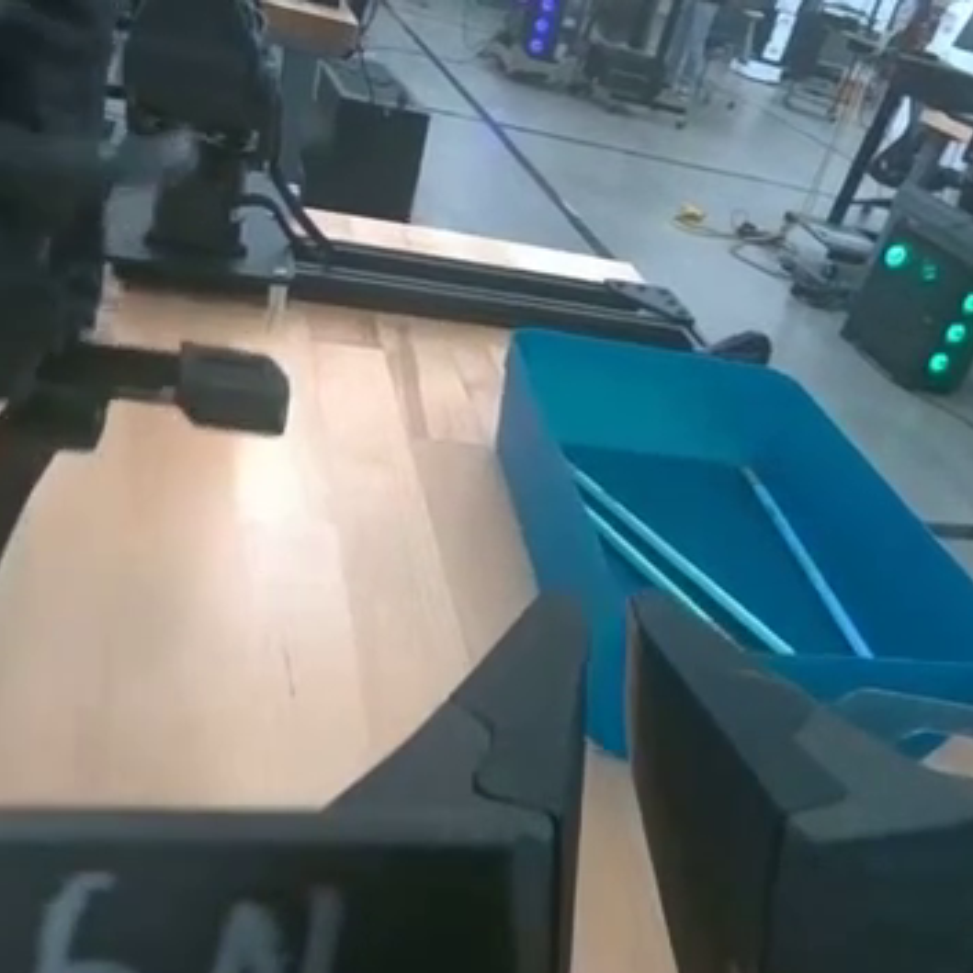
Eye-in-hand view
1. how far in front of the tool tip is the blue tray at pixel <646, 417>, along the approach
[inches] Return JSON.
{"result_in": 16.9}
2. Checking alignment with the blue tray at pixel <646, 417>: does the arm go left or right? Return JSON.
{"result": "right"}
